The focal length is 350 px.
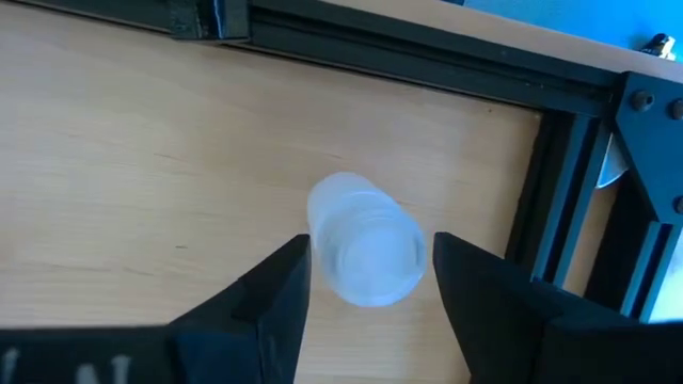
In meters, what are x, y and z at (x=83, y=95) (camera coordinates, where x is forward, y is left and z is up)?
(0.133, 0.100, 0.036)

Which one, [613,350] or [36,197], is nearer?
[613,350]

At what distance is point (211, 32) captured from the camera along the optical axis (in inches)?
4.48

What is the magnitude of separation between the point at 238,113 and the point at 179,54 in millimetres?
31

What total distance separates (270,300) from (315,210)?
8.0 centimetres

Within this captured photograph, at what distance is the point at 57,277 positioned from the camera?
146 mm

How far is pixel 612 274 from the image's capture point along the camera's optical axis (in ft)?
0.573

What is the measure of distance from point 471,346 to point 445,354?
0.114 metres

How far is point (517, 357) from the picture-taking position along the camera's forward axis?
0.215ft

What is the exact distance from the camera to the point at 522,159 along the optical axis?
16.5 centimetres

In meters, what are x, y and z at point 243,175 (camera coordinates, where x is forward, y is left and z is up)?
(0.148, 0.042, 0.006)

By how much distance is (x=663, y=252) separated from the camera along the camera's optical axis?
0.164 m

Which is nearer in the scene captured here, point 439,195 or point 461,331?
point 461,331

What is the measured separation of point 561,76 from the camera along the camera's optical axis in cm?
13.9

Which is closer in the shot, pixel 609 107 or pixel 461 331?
pixel 461 331

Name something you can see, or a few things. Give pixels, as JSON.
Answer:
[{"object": "pale bottle", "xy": [366, 253]}]

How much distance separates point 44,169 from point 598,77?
22.8 centimetres

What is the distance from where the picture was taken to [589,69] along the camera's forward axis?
0.140m
